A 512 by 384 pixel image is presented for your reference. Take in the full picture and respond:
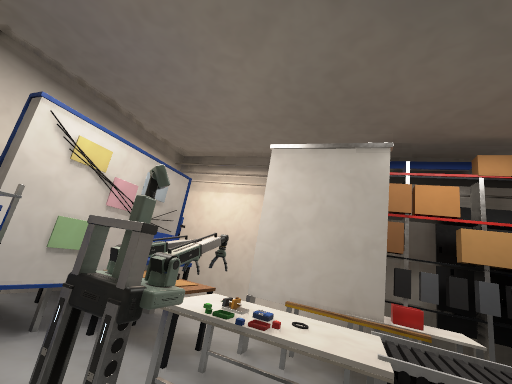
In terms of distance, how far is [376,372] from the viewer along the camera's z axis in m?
1.39

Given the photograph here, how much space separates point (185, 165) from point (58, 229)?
15.843 ft

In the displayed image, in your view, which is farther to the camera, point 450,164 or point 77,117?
point 450,164

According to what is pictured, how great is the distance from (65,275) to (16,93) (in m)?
3.12

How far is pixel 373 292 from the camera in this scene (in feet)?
9.56

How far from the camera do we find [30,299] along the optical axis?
3.84 m

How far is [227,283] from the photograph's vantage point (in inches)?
230.26

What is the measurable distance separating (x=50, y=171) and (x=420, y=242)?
5.88 metres

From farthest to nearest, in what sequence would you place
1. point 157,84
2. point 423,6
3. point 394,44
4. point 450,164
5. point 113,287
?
1. point 450,164
2. point 157,84
3. point 394,44
4. point 423,6
5. point 113,287

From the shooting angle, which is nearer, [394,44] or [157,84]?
[394,44]

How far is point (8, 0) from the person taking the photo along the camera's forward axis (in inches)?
122.87

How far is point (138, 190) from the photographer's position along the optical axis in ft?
12.32

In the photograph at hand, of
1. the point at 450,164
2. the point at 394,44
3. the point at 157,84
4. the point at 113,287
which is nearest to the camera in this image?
the point at 113,287

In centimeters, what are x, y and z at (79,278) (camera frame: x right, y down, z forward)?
(-93.2, 45.7, 129.9)

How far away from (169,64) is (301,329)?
153.50 inches

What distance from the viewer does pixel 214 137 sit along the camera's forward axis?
19.435 feet

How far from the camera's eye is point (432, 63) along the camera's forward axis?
294.2 cm

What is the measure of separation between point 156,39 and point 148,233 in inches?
123.64

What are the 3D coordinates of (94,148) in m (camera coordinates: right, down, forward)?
(-2.017, -0.543, 3.073)

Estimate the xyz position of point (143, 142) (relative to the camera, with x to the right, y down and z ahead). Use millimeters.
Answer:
(-2813, -1238, 6151)

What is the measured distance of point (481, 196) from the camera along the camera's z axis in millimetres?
3813

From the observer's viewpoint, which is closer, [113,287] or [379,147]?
[113,287]

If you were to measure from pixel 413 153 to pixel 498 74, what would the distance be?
2219 millimetres
